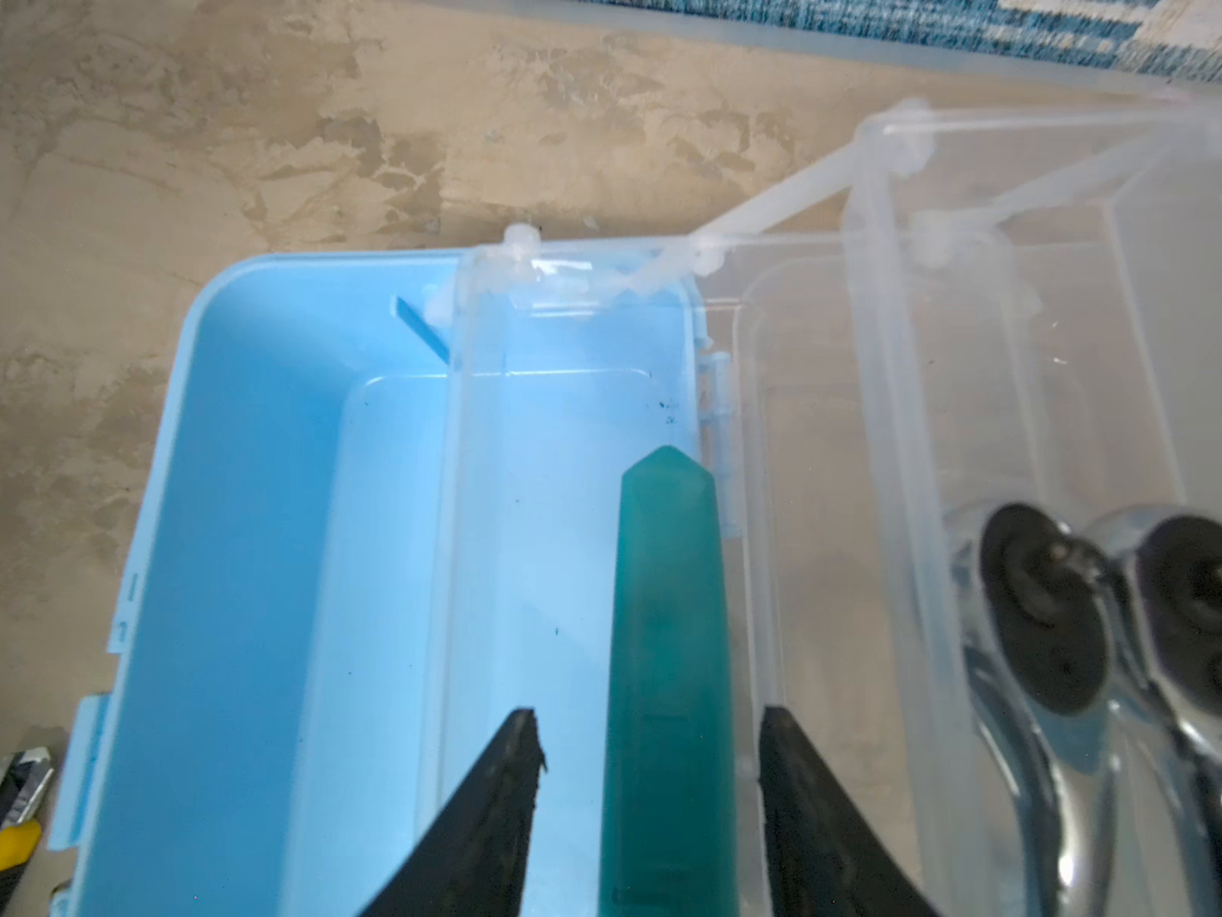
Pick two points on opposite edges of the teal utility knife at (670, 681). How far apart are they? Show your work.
Physical size ≈ 2.6 cm
Edge pixels: (609, 681), (729, 681)
Size in the image = 729 - 609 = 120 px
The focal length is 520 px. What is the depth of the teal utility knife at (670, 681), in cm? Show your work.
Depth = focal length · physical size / size in the image = 520 · 2.6 / 120 = 11.3 cm
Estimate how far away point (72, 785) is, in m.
0.127
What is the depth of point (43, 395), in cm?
23.7
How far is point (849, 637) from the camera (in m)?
0.194
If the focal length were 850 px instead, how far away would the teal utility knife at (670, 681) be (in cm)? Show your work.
Depth = focal length · physical size / size in the image = 850 · 2.6 / 120 = 18.4 cm
